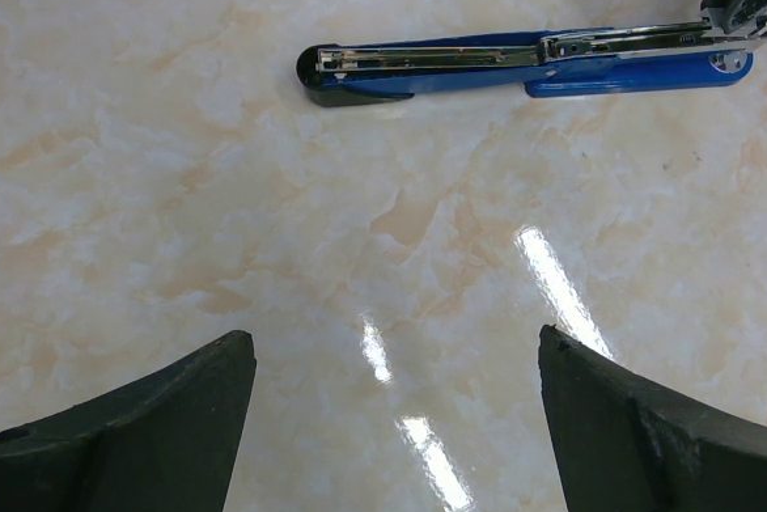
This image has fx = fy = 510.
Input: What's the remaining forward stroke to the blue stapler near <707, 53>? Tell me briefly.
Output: 22.3 cm in the pointing direction.
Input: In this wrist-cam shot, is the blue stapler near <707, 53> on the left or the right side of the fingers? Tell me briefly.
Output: The blue stapler near <707, 53>? right.
